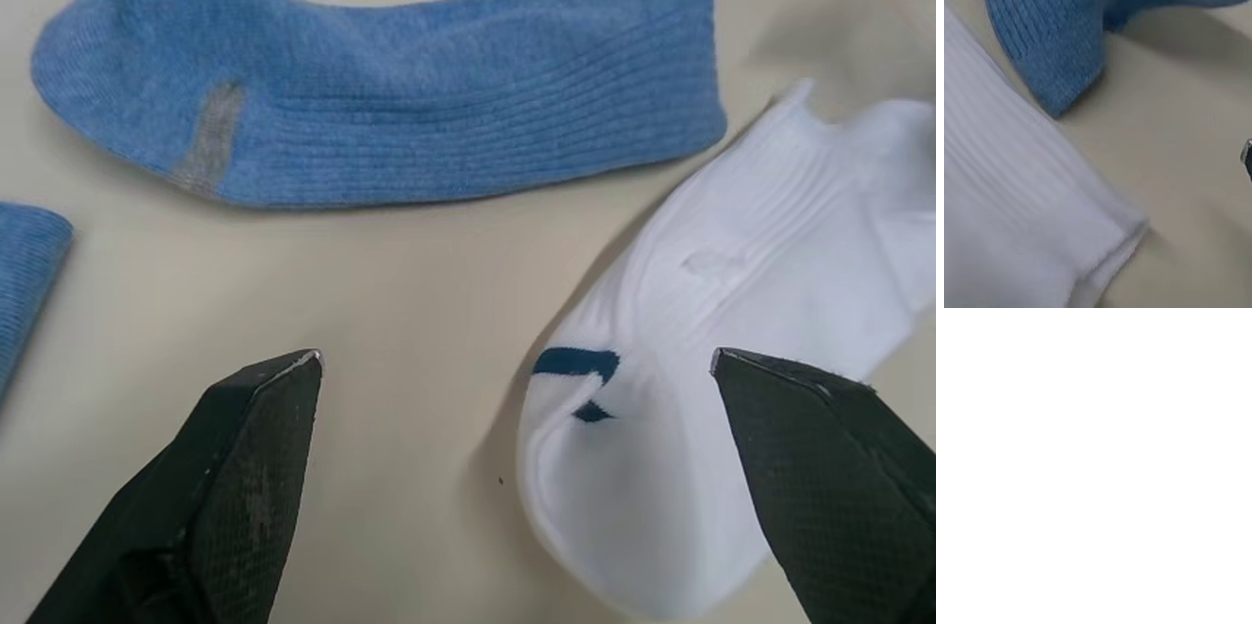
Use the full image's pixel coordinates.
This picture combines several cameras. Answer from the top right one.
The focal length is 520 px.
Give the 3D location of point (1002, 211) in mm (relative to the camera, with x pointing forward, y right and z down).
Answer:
(147, -27, 16)

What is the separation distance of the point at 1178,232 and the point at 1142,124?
36 millimetres

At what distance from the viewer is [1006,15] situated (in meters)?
0.171

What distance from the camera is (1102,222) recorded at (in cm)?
14.8

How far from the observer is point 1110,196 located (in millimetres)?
152

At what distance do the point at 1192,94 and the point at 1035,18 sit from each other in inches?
2.24

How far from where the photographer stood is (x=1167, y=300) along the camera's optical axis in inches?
5.43

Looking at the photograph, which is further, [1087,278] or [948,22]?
[948,22]

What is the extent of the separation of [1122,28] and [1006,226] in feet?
0.276

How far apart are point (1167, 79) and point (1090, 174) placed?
0.045 metres

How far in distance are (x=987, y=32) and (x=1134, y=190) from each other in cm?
7.8

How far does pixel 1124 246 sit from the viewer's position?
0.475ft

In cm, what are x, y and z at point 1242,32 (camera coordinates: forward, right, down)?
(19.0, 5.1, -4.3)

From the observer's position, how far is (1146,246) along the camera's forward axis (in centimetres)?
14.5

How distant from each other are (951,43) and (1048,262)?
86 millimetres

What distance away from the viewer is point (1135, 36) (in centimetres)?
18.6

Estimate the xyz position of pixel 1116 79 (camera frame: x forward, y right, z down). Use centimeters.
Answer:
(17.6, 0.6, -2.5)

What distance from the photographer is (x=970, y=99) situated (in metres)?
0.166

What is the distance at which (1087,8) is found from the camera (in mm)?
162
